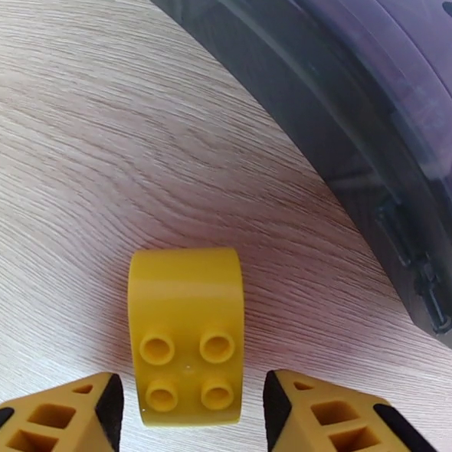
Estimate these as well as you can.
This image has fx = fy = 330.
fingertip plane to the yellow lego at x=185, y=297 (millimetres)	8
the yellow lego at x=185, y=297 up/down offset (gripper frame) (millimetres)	up: 31
